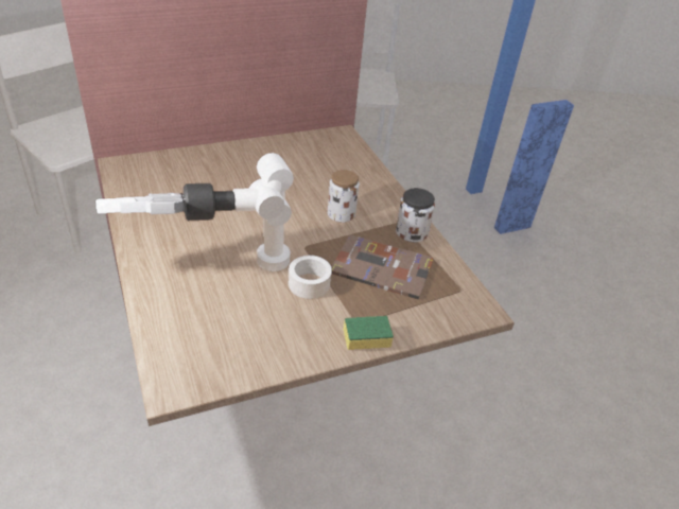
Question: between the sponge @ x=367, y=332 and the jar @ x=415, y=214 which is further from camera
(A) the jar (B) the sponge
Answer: A

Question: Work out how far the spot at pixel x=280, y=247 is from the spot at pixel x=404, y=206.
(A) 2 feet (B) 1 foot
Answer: B

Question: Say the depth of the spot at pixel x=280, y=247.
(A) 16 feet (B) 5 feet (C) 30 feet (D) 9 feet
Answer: B

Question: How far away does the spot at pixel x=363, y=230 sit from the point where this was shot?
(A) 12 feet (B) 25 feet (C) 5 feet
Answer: C

